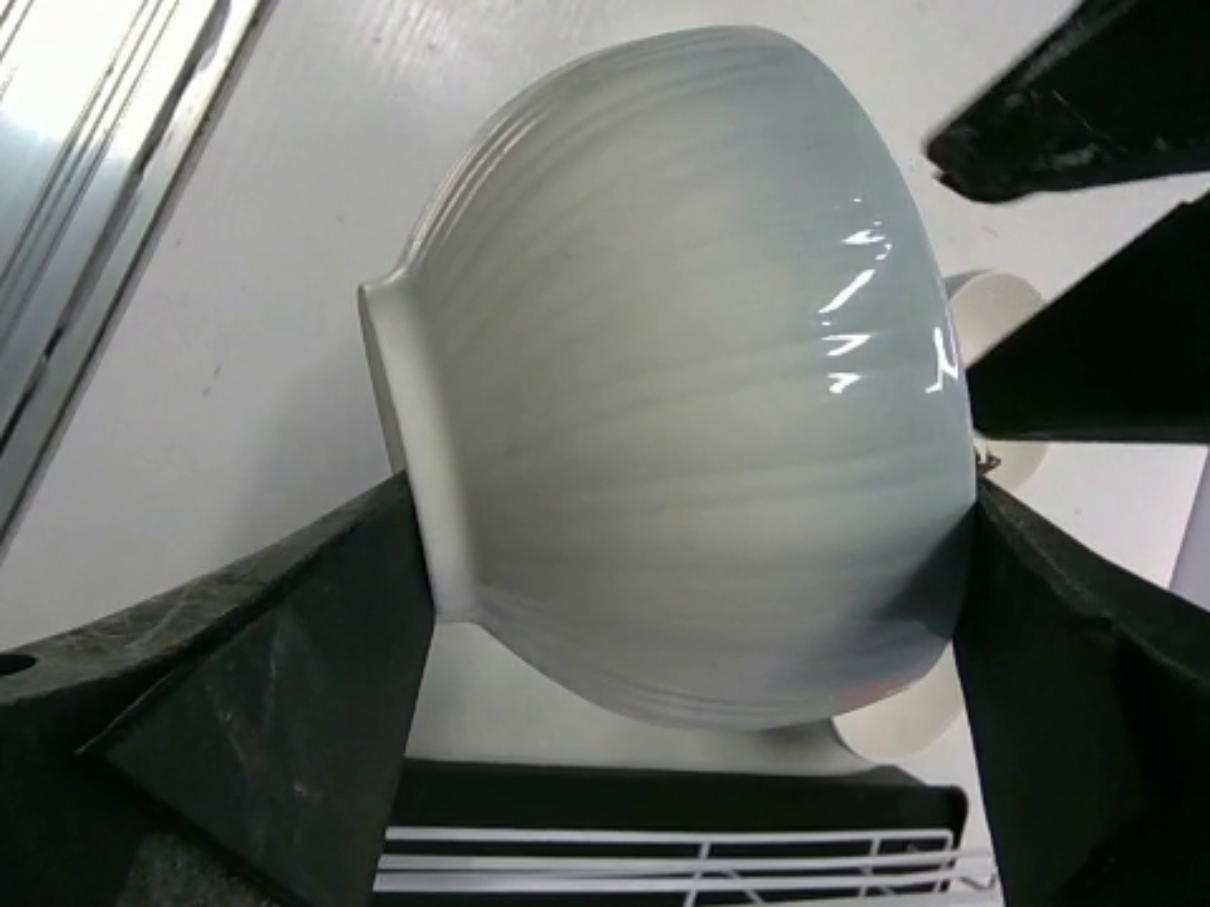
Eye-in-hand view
Planning a pinch grasp: is the white bowl near (x=661, y=341) narrower than the 140 millimetres finger gap? Answer yes or no.
yes
Depth of the white bowl near (x=661, y=341) from the viewer? A rough figure will do.
119 millimetres
